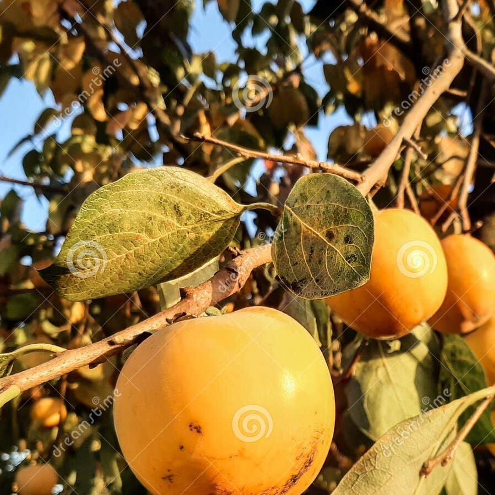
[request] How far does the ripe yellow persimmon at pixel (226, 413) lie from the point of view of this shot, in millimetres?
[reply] 318 mm.
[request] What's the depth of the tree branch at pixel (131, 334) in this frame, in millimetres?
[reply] 308 mm.
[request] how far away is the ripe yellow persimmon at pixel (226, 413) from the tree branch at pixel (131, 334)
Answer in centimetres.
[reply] 3.8 cm.
